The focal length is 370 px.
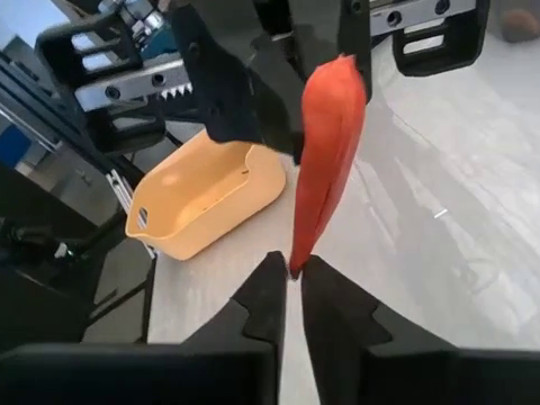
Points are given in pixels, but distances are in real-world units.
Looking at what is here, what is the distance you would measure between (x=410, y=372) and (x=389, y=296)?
0.796ft

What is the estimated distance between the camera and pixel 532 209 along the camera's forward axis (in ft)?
0.823

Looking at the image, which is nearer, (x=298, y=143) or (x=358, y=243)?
(x=298, y=143)

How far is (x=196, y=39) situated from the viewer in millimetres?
129

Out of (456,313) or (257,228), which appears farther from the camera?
(257,228)

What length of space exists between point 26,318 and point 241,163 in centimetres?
230.1

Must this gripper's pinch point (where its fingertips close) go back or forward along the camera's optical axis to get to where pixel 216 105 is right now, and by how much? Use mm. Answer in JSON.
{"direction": "forward", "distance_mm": 34}

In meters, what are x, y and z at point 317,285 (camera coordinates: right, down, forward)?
(0.011, 0.019, 0.085)

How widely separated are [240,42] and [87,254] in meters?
0.668

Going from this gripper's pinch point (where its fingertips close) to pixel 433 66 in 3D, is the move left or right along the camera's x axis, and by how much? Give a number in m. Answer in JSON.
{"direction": "right", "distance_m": 0.068}

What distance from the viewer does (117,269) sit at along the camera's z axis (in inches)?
104.15

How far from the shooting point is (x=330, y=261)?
0.328m

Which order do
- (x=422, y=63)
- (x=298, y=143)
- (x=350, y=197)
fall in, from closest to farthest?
(x=298, y=143) → (x=422, y=63) → (x=350, y=197)

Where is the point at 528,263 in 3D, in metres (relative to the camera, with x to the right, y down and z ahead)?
(0.163, 0.039, 0.231)

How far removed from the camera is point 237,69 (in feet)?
0.409

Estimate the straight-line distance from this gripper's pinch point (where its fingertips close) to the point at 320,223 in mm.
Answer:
20

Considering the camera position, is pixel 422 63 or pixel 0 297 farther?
pixel 0 297

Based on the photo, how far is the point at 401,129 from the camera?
384 mm

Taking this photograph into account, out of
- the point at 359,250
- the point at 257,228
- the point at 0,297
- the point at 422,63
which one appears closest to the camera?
the point at 422,63

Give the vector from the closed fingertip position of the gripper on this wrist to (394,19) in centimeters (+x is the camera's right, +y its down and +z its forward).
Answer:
(4.4, -9.6, 4.4)

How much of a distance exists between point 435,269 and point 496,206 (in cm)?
6.5

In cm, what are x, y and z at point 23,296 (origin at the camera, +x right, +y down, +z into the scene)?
(-153.1, 58.2, 220.4)

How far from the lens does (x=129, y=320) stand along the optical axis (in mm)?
2085

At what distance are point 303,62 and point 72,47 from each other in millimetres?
102

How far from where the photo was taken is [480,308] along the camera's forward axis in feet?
0.757

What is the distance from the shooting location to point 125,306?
222.9 centimetres

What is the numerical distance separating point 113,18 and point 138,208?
37.5cm
